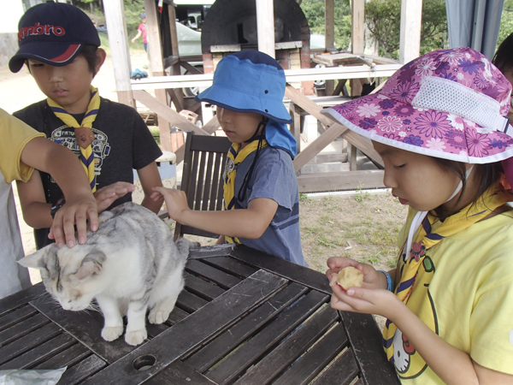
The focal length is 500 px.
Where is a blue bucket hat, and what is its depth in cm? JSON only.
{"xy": [254, 93], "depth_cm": 134.4}
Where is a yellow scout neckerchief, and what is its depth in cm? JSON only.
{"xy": [434, 239], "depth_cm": 90.8}
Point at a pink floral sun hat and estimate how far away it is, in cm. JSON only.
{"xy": [439, 109], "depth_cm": 83.2}
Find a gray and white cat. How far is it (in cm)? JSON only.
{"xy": [118, 271], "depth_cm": 104.9}
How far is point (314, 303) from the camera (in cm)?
111.4
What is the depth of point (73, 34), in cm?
130.7
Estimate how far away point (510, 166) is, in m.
0.81
